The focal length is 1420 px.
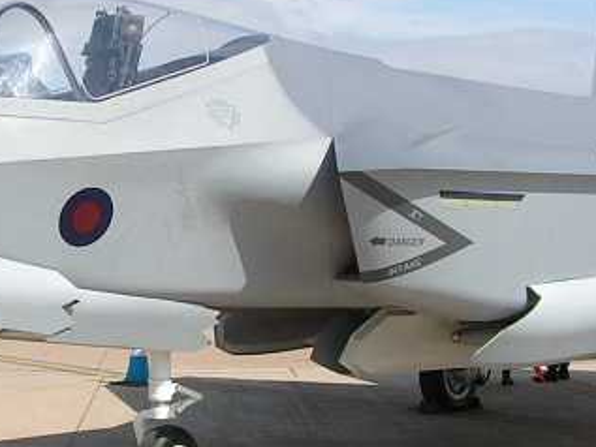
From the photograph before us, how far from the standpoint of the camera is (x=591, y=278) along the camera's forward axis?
9.98 meters

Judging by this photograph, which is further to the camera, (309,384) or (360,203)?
(309,384)

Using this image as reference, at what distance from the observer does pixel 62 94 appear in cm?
830

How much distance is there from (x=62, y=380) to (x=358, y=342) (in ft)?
25.8

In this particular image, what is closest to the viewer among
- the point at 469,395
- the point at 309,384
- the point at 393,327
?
the point at 393,327

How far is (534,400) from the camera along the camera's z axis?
48.2 ft

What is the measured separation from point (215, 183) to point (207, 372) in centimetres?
973

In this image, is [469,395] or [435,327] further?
[469,395]

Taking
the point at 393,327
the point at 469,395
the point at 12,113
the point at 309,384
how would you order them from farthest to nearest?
the point at 309,384
the point at 469,395
the point at 393,327
the point at 12,113

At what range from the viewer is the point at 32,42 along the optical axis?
834 cm

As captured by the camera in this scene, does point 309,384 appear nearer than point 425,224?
No

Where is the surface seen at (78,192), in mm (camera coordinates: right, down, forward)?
(-1280, -179, 8190)

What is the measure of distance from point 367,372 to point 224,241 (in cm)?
159

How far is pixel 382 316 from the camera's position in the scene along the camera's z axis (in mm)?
9856

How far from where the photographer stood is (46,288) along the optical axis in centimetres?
811

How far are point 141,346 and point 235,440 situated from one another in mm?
3513

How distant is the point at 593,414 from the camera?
13628mm

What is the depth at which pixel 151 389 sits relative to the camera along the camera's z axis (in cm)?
890

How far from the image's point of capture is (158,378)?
894 cm

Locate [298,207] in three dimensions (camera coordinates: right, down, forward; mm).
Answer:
(-2, -103, 9057)

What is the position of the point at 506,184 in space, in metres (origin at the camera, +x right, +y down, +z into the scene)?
(1.38, -0.26, 9.53)

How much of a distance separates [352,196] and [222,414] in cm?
511

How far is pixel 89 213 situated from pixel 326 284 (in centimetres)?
191
